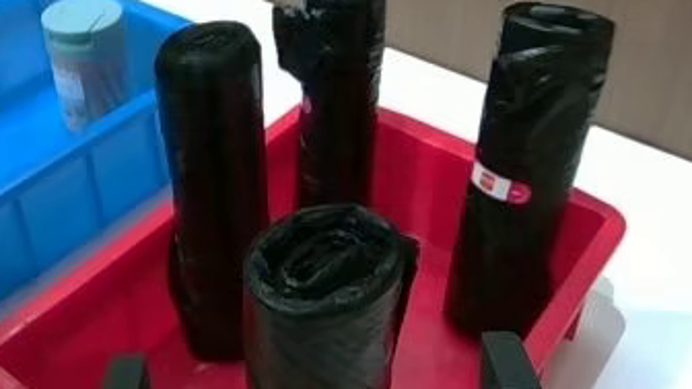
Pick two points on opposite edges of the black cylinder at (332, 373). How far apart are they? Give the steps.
Actual span: about 4.1 cm
Edges: (248, 373), (390, 373)
Span in pixels = 390 - 248 = 142 px
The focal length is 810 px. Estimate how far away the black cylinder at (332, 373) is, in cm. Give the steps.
Depth = focal length * actual span / span in pixels = 810 * 4.1 / 142 = 23.4 cm
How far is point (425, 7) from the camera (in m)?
0.598
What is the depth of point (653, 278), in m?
0.437
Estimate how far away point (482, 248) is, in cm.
36.7
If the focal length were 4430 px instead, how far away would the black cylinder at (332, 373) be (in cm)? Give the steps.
Depth = focal length * actual span / span in pixels = 4430 * 4.1 / 142 = 127.9 cm
